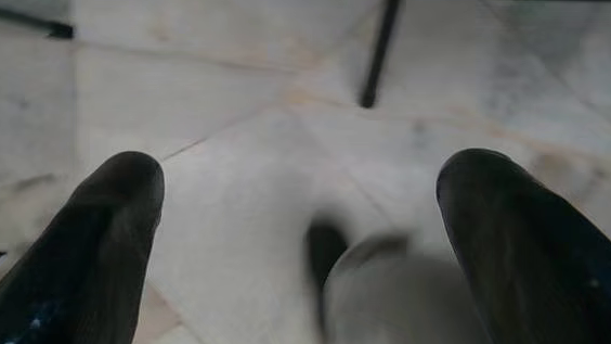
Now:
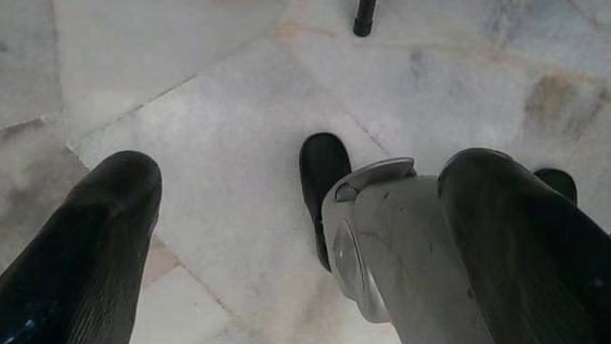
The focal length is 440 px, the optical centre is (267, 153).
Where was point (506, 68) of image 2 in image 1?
[505, 143]
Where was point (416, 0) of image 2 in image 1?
[419, 76]
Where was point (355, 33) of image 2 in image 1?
[361, 104]
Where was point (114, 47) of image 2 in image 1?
[130, 108]
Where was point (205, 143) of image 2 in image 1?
[212, 204]
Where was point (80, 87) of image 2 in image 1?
[95, 144]
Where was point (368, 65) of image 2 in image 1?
[373, 135]
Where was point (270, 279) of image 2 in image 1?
[271, 343]
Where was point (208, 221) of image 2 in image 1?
[212, 282]
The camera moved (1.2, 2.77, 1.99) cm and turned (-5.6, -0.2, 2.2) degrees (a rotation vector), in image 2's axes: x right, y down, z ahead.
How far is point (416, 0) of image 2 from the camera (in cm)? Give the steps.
Same point in image 1: (419, 76)
Lens distortion: small
Without the rotation = (419, 76) rotated by (5.6, 0.2, -2.2) degrees = (420, 25)
Shift in y = 25 - 0 = 25 px
Pixels from centre = 25 - 153 = -128 px
Depth = (focal length × move down - pixels from centre × move ahead) / shift = (440 × 2.77 - (-128) × 1.99) / 25 = (1218.8 - (-254.72)) / 25 = 1473.52 / 25 = 58.9 cm
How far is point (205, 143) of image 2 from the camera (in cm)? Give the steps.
Same point in image 1: (212, 204)
Lens distortion: small
Without the rotation = (212, 204) rotated by (5.6, 0.2, -2.2) degrees = (215, 163)
Shift in y = 163 - 143 = 20 px
Pixels from centre = 163 - 153 = 10 px
Depth = (focal length × move down - pixels from centre × move ahead) / shift = (440 × 2.77 - 10 × 1.99) / 20 = (1218.8 - 19.9) / 20 = 1198.9 / 20 = 59.9 cm
